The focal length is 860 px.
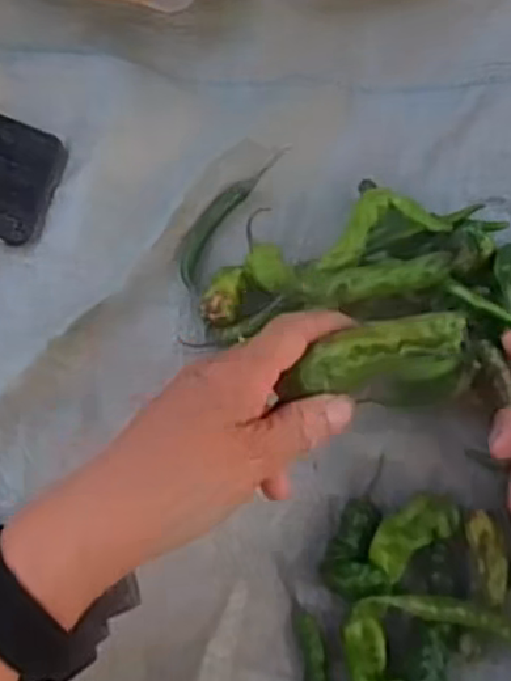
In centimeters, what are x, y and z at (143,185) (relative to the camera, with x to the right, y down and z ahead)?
(-7.0, -9.8, 53.2)

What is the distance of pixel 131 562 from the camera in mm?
339

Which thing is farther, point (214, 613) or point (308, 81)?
point (308, 81)

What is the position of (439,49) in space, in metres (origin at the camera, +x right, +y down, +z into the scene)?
(0.120, -0.189, 0.545)

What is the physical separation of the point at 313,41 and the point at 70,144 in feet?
0.59

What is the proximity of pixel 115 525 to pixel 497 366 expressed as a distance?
23.3 cm

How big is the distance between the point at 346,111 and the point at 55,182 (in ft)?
0.66

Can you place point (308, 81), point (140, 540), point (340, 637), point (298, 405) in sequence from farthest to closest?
point (308, 81) → point (340, 637) → point (298, 405) → point (140, 540)

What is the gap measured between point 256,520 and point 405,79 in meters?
0.30

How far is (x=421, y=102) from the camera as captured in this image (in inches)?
21.84

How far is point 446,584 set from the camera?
0.45m

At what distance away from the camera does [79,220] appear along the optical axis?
0.53 m

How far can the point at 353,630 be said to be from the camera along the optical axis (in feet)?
1.45

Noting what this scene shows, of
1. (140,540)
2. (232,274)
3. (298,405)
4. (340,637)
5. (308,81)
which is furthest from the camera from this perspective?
(308,81)

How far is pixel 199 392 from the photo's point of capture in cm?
35.9

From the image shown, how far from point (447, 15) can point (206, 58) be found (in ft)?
0.54

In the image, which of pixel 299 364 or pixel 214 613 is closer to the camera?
pixel 299 364

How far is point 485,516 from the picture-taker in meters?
0.44

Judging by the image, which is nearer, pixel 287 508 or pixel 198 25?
pixel 287 508

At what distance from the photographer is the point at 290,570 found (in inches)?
18.30

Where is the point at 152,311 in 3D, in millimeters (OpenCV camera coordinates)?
(-61, -18, 511)

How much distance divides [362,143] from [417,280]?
15.9 cm

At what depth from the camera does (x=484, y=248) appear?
47.2cm
